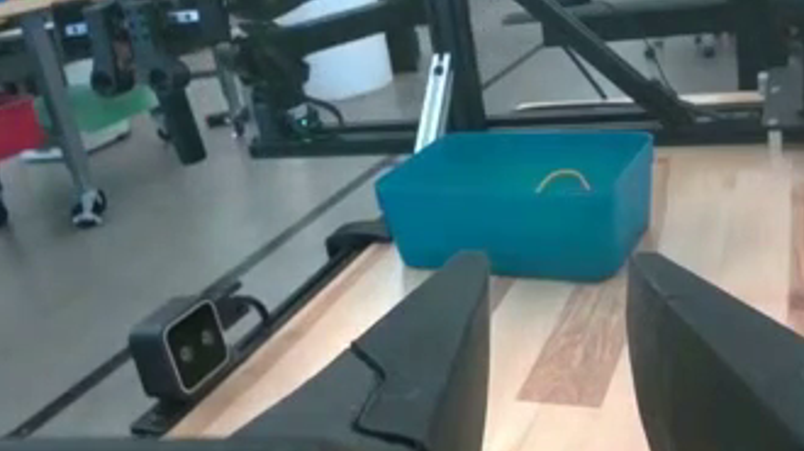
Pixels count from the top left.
Query: how far left or right do the fingers have to go to be in line with the teal-blue bin at column 469, row 198
(Unit: m) Just the number. Use signs: + is left.
Result: +0.024
Query: would 0.2 meters of forward travel leave the gripper short of the teal-blue bin at column 469, row 198
(Y/N)
Result: Y.
